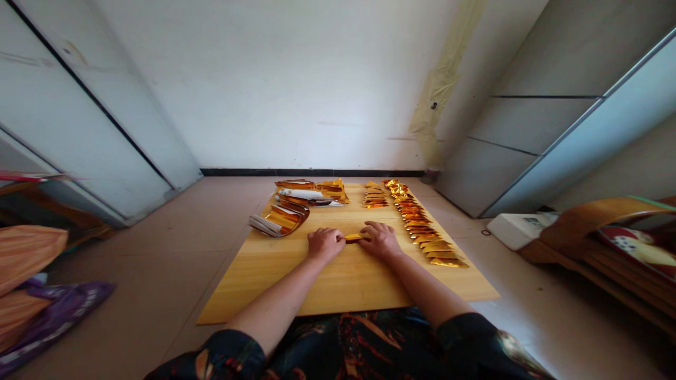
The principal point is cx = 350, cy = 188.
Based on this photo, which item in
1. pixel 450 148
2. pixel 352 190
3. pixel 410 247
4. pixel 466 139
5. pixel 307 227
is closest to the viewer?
pixel 410 247

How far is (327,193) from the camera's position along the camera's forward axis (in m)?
0.68

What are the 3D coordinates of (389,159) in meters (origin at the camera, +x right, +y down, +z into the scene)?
(0.440, -0.435, 1.899)

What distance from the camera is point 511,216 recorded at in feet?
3.78

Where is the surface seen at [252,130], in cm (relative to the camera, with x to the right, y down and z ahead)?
(-86.5, -66.7, 146.3)

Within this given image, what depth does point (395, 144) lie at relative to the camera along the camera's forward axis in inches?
69.04

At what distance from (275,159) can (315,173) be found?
0.44 metres

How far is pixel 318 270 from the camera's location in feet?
1.14

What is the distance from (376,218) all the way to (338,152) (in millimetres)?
1320

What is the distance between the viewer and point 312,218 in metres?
0.56

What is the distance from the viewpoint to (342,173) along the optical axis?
199.6cm

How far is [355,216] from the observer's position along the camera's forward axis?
0.58 meters

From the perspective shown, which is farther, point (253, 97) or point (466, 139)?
point (466, 139)

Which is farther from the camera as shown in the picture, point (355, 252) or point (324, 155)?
point (324, 155)

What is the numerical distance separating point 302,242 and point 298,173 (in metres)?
1.50

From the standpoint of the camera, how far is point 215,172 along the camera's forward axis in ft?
5.76

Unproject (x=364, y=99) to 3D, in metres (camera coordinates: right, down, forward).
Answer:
(0.118, -1.035, 1.469)

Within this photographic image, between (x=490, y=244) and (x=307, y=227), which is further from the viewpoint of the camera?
(x=490, y=244)

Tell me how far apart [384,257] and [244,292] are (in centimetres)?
30.9

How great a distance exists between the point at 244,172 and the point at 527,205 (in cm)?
267.4

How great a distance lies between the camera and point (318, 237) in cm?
41.7

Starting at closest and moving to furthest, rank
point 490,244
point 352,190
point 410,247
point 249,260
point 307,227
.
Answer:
point 249,260, point 410,247, point 307,227, point 352,190, point 490,244

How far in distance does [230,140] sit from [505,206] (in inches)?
95.62
